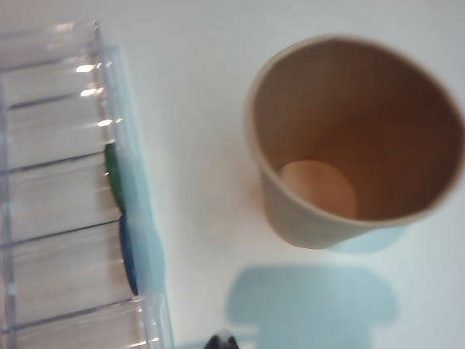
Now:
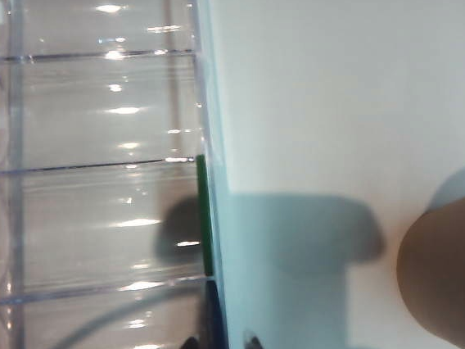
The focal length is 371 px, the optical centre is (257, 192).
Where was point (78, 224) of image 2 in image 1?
[45, 203]
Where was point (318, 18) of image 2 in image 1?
[198, 59]
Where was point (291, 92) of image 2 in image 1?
[183, 105]
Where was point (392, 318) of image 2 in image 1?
[263, 238]
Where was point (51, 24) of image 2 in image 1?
[23, 86]
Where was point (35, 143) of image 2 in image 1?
[16, 157]
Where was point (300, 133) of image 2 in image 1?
[191, 129]
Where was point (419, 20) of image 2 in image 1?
[266, 50]
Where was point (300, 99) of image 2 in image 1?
[189, 109]
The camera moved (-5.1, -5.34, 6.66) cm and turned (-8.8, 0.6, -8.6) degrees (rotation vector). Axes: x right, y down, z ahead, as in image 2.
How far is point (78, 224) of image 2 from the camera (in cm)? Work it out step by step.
Same point in image 1: (45, 203)
Lens distortion: small
Corrected for the turn = (45, 203) rotated by (8.8, -0.6, 8.6) degrees = (42, 113)
Parallax in y = 113 - 224 = -111 px
Pixels from centre = 113 - 192 = -79 px
Depth = (focal length · move down - pixels from centre · move ahead) / parallax = (371 · (-5.34) - (-79) · 6.66) / (-111) = (-1981.14 - (-526.14)) / (-111) = -1455 / (-111) = 13.1 cm
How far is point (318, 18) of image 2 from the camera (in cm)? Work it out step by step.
Same point in image 1: (198, 59)
Lens distortion: small
Corrected for the turn = (198, 59) rotated by (8.8, -0.6, 8.6) degrees = (216, -18)
Parallax in x = 216 - 318 = -102 px
Pixels from centre = 216 - 257 = -41 px
Depth = (focal length · move right - pixels from centre · move ahead) / parallax = (371 · (-5.1) - (-41) · 6.66) / (-102) = (-1892.1 - (-273.06)) / (-102) = -1619.04 / (-102) = 15.9 cm
